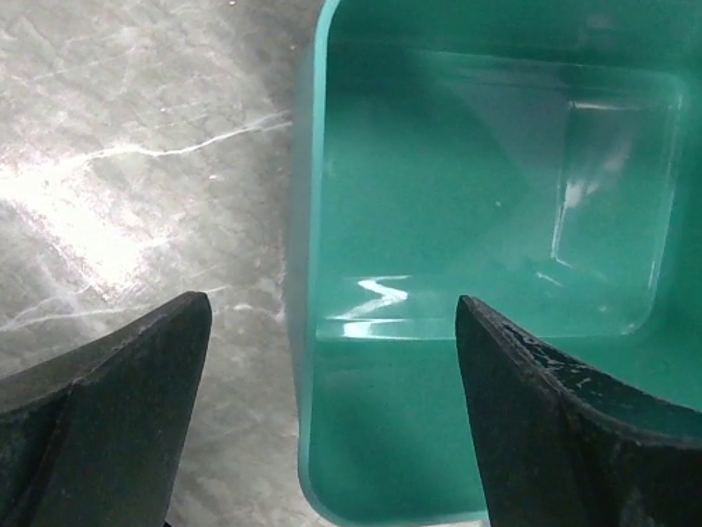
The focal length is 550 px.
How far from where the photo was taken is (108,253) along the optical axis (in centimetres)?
25.0

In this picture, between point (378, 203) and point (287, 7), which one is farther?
point (378, 203)

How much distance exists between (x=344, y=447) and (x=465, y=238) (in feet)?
0.420

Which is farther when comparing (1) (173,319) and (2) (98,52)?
(2) (98,52)

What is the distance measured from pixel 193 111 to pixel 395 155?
0.094 m

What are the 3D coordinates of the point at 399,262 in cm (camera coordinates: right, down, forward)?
(2.4, -0.1, 27.4)

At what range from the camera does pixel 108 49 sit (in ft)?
0.746

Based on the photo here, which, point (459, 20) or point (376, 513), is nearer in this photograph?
point (376, 513)

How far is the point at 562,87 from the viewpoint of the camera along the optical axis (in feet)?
0.869

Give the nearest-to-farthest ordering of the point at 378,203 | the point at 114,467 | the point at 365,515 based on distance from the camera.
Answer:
the point at 114,467 → the point at 365,515 → the point at 378,203

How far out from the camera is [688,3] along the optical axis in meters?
0.150

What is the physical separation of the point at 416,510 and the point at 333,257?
0.130 metres

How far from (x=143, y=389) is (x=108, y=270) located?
162 mm

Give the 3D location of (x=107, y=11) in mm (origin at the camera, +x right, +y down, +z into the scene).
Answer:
(-102, -105, 224)

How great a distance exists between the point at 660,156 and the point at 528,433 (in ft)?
0.813

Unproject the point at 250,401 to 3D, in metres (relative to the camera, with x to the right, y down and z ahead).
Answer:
(-0.051, 0.070, 0.281)

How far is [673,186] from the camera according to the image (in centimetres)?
28.9

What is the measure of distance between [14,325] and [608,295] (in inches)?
11.78

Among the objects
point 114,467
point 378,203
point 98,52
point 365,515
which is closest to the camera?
point 114,467

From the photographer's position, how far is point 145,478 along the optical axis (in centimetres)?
10.9

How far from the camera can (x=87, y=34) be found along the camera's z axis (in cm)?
22.5

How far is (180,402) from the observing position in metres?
0.131

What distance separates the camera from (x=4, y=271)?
0.244 metres
